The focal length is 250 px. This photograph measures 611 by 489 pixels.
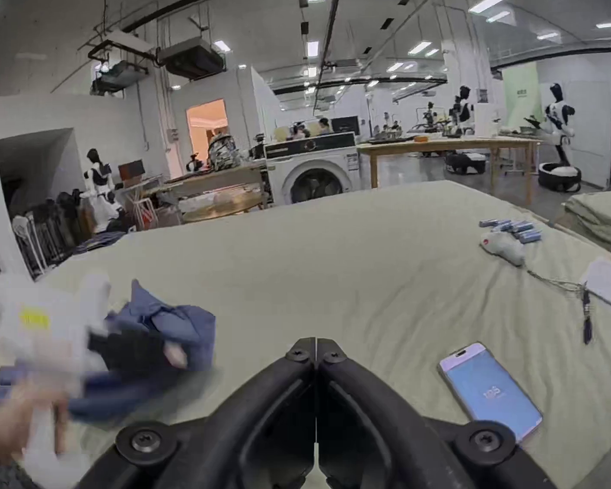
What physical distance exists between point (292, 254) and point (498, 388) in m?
0.525

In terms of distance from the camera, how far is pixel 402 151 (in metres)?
1.516

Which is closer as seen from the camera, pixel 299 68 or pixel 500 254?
pixel 500 254

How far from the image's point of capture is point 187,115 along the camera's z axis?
5602 millimetres

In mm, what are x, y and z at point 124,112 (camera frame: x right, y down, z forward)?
(-4541, -3179, 4440)

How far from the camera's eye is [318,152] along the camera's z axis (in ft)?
4.802

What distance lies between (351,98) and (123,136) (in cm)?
678.4

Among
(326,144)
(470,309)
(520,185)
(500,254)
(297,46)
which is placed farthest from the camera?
(297,46)

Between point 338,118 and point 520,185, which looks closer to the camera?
point 520,185

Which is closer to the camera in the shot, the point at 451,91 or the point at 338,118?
the point at 451,91

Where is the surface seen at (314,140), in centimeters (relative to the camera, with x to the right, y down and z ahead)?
(5.5, -64.9, 144.0)

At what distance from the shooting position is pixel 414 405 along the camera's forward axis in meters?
0.227

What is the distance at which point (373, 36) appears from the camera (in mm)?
6554

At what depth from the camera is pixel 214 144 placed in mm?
1679

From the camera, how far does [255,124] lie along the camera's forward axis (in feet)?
19.021

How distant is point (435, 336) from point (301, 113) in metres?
8.745

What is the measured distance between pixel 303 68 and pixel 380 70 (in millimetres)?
2785

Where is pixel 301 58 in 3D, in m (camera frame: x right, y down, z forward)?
(-0.198, -6.727, 7.267)

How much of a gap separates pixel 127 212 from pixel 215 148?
112.63 inches

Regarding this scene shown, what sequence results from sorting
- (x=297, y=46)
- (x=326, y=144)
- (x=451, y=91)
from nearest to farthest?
(x=326, y=144), (x=451, y=91), (x=297, y=46)

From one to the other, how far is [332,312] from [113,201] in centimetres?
425.8

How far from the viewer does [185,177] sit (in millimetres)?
1733

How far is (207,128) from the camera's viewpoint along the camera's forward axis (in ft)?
19.375
